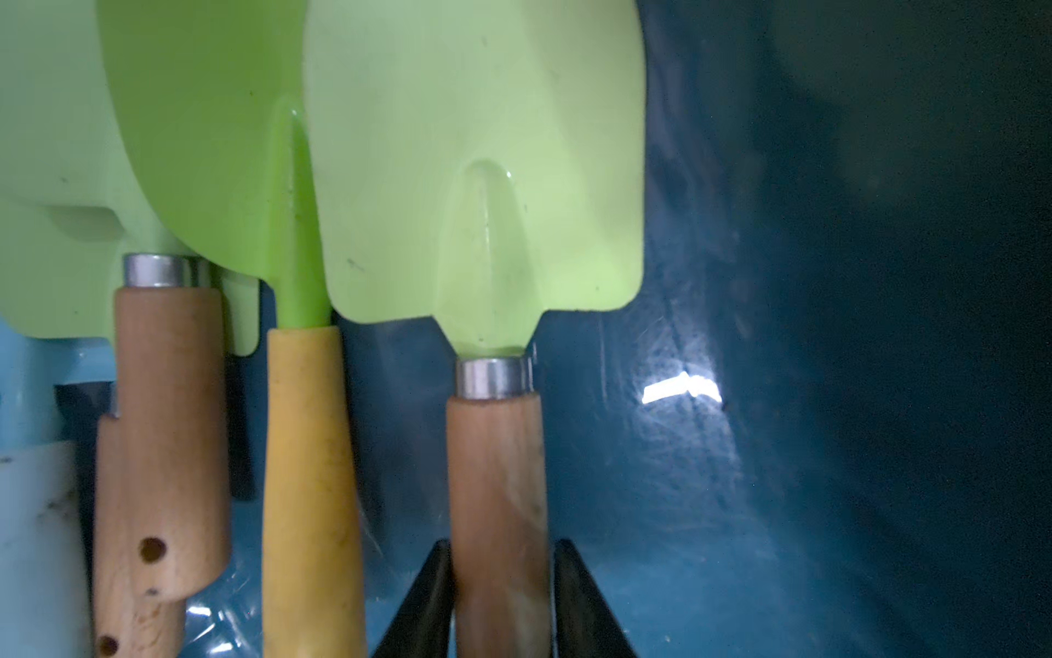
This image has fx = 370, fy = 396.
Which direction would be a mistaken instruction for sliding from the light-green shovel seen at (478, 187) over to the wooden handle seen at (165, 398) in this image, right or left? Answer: right
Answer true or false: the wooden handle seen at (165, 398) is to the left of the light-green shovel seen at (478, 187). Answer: true
